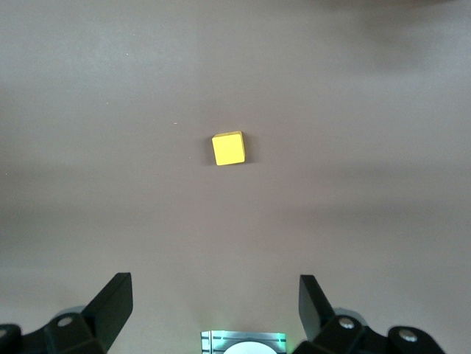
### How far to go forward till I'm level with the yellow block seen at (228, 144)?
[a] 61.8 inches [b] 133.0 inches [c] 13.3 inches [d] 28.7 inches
c

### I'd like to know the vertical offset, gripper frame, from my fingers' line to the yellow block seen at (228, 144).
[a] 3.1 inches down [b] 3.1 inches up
b

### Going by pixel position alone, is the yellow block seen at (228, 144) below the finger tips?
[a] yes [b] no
b

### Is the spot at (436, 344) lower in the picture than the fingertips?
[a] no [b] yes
b

